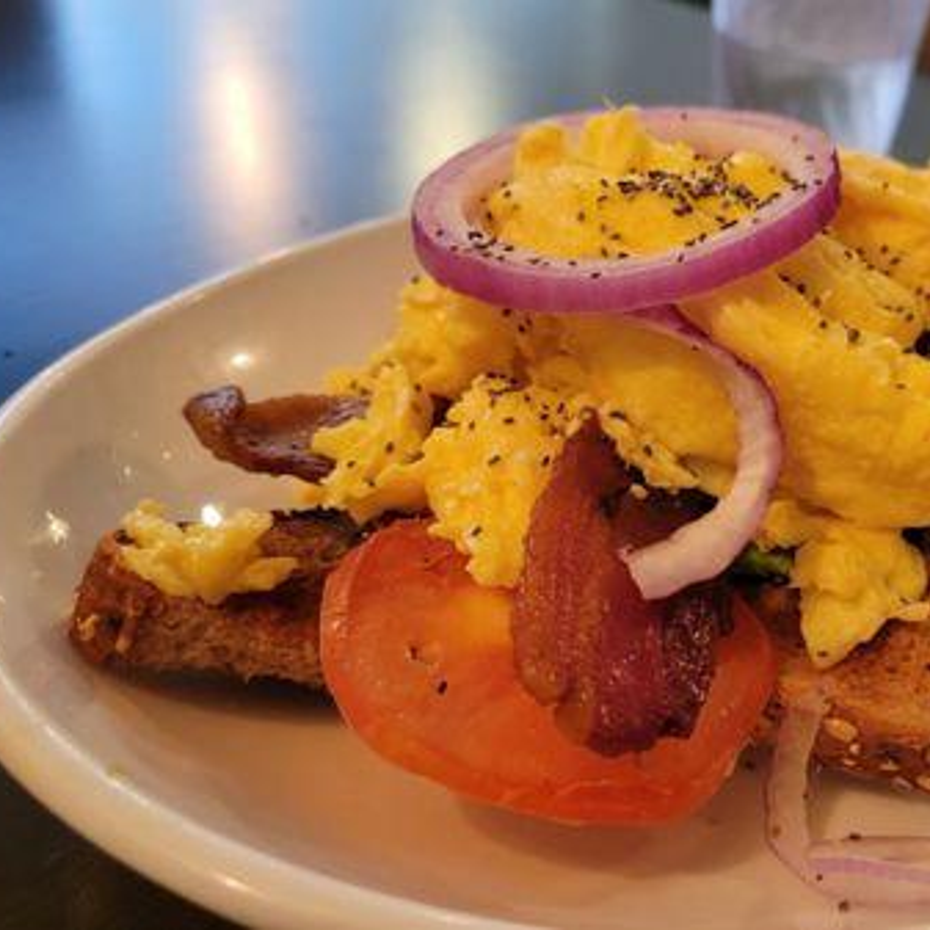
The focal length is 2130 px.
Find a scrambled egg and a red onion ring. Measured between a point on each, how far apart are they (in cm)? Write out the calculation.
Scrambled egg: at (677, 401), depth ≈ 34.9 cm
Red onion ring: at (636, 274), depth ≈ 34.5 cm
Offset in the image plane ≈ 2.1 cm
Depth offset = 34.9 - 34.5 = 0.4 cm
Total distance = √(offset in the image plane² + depth offset²) = √(2.1² + 0.4²) = 2.1 cm
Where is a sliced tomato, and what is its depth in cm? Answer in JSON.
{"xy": [487, 716], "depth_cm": 33.2}
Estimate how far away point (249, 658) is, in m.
0.351
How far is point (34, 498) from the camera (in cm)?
36.8
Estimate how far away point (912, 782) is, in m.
0.350
